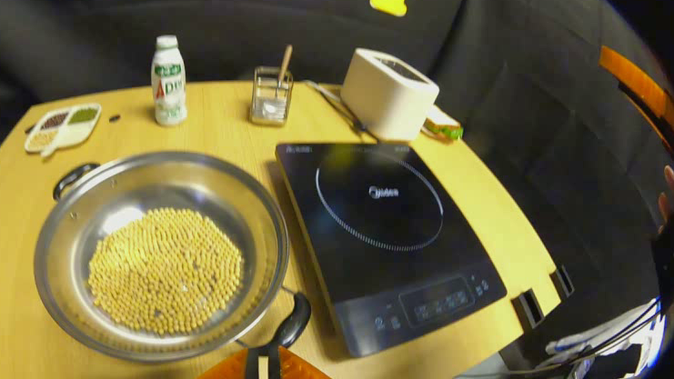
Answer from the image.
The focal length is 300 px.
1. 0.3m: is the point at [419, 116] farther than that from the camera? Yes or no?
Yes.
